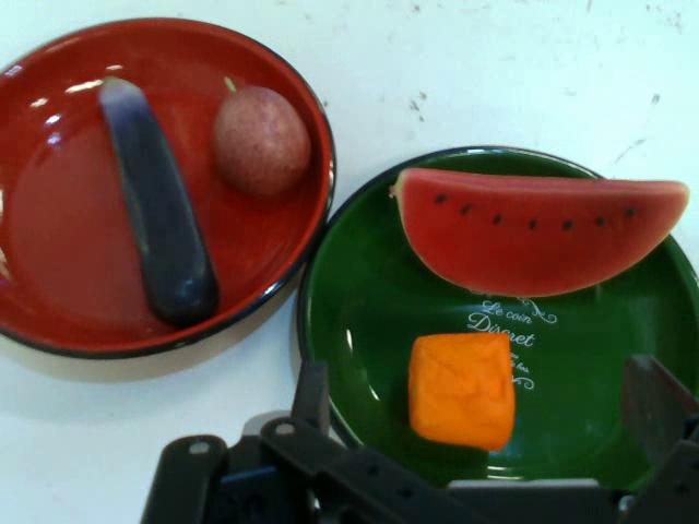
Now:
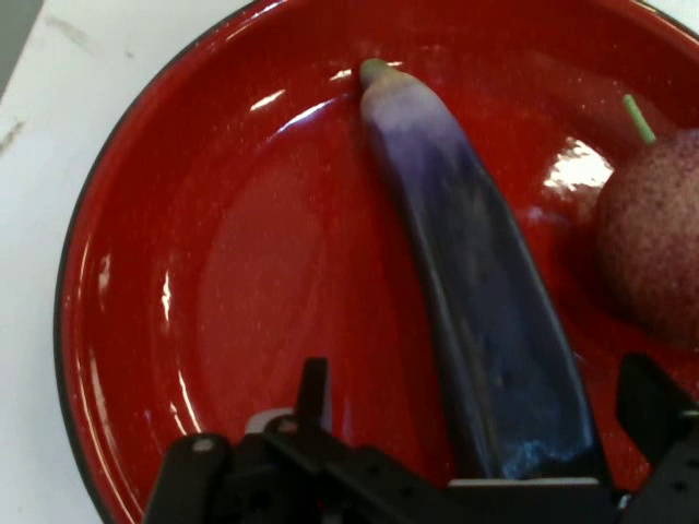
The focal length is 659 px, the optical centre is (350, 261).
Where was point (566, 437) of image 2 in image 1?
[177, 227]
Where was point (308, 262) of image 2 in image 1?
[73, 183]
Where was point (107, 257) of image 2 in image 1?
out of view
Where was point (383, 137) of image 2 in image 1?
[105, 109]
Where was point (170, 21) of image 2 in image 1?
out of view
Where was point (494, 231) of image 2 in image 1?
[153, 144]
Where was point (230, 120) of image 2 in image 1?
[28, 113]
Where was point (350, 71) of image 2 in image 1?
[99, 84]
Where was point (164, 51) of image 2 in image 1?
out of view
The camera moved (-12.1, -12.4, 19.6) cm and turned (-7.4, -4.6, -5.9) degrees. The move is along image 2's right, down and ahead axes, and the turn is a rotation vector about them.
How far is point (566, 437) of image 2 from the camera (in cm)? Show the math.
Same point in image 1: (177, 227)
Lens distortion: small
Corrected for the turn = (177, 227) rotated by (7.4, 4.6, 5.9) degrees = (239, 127)
Disparity in x = 239 − 566 = -327 px
Pixels from centre = 239 − 350 = -111 px
Depth = (focal length × move right − pixels from centre × move ahead) / disparity = (659 × (-12.1) − (-111) × 19.6) / (-327) = (-7973.9 − (-2175.6)) / (-327) = -5798.3 / (-327) = 17.7 cm
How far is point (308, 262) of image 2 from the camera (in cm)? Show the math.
Same point in image 1: (73, 183)
Lens distortion: small
Corrected for the turn = (73, 183) rotated by (7.4, 4.6, 5.9) degrees = (141, 73)
Disparity in y = 73 − 262 = -189 px
Pixels from centre = 73 − 261 = -188 px
Depth = (focal length × move down − pixels from centre × move ahead) / disparity = (659 × (-12.4) − (-188) × 19.6) / (-189) = (-8171.6 − (-3684.8)) / (-189) = -4486.8 / (-189) = 23.7 cm
